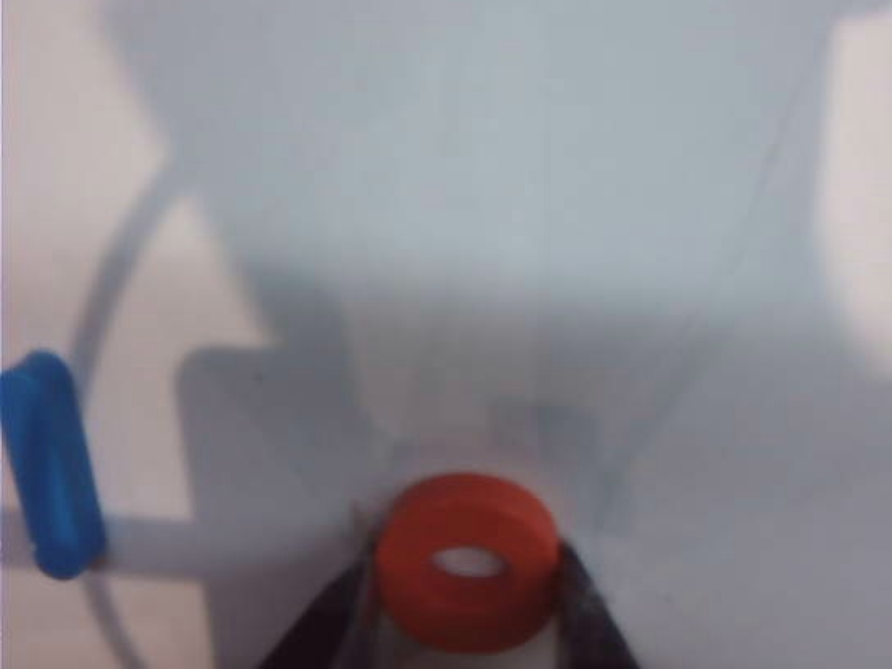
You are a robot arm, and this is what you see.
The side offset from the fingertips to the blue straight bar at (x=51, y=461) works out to 2.1 inches to the left.
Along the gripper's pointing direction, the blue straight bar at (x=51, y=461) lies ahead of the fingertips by 0.2 inches.
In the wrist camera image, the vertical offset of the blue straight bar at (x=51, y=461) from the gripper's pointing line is 0.4 inches up.
